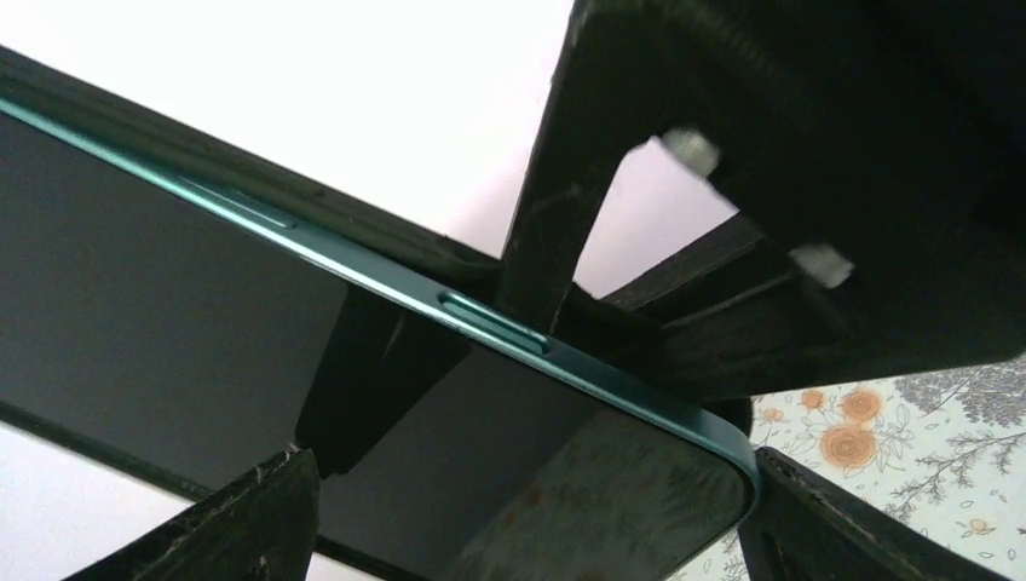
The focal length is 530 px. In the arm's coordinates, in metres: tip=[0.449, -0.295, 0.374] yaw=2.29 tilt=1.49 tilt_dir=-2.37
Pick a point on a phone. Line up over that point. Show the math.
Phone: at (540, 471)
Going straight down, the gripper lands at: (525, 478)
Offset right in the image: about 0.004 m
Offset up in the image: about -0.003 m
Image right, in the arm's axes = (cos(yaw), sin(yaw)) = (cos(2.29), sin(2.29)) = (-0.659, 0.752)
Image up, in the arm's axes = (-sin(yaw), cos(yaw)) = (-0.752, -0.659)
Move = offset right * image right + offset up * image up = 0.004 * (-0.659, 0.752) + (-0.003) * (-0.752, -0.659) = (0.000, 0.005) m
Target = tip + move = (0.449, -0.295) + (0.000, 0.005) = (0.449, -0.290) m
Length of the move = sqrt(0.000^2 + 0.005^2) = 0.005 m
Lined up before moving (within 0.02 m)? 0.005 < 0.02, so yes
